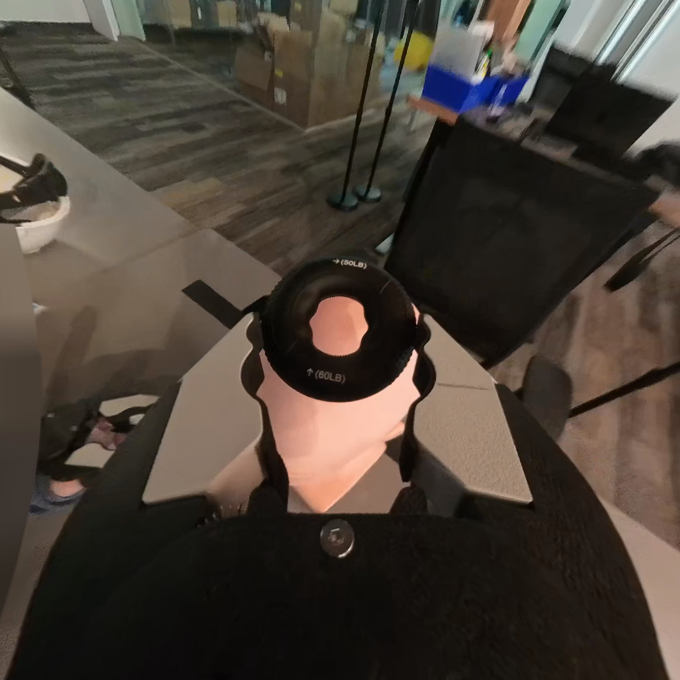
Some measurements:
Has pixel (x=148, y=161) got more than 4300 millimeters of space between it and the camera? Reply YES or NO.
NO
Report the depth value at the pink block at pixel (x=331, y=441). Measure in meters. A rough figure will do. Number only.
0.24
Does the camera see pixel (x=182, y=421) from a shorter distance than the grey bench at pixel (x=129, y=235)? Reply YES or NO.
YES
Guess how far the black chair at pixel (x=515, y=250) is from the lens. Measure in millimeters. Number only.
720
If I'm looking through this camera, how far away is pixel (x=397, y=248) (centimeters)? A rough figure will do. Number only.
87
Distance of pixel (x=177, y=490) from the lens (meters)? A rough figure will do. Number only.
0.06
